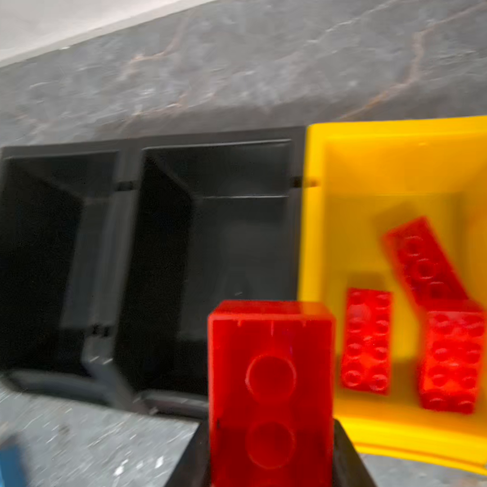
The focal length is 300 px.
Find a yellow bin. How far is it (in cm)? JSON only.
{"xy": [461, 172], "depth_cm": 19.6}
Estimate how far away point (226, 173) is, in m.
0.225
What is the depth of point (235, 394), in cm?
7.7
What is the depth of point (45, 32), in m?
0.376
